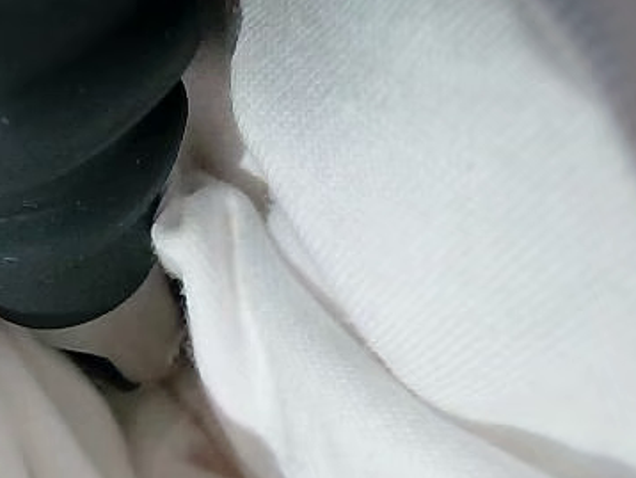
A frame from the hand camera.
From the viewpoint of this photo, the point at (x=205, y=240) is 0.07 m away.
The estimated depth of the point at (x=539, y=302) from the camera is 0.06 m.
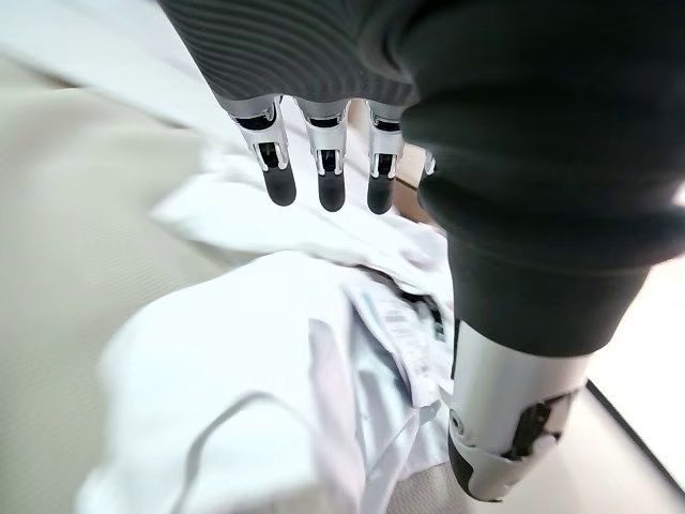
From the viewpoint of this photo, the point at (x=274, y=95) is 0.10 m away.
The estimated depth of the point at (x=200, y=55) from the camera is 0.08 m.
